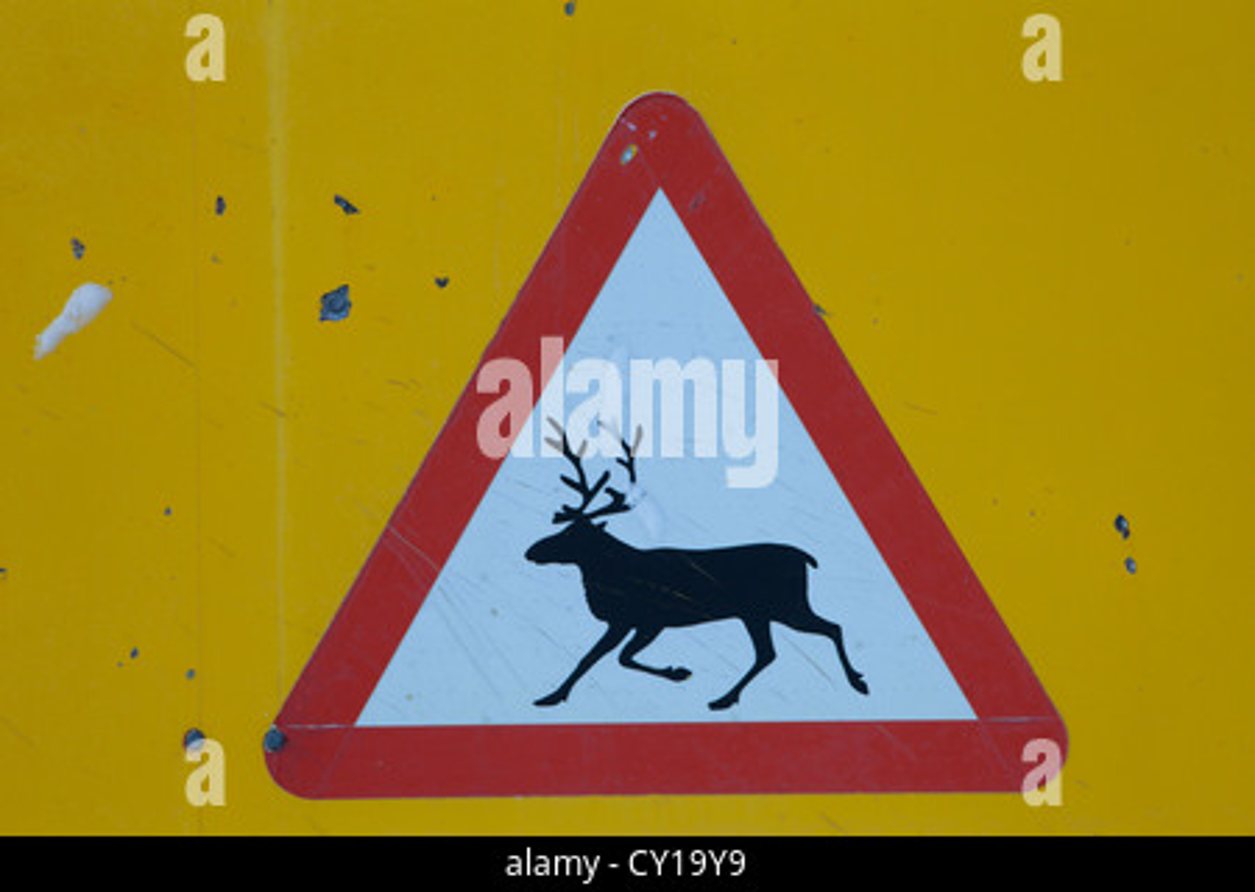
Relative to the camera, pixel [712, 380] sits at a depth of four feet.
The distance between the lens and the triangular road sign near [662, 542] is four feet.
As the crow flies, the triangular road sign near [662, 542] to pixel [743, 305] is one foot.
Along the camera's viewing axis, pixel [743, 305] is four feet out.
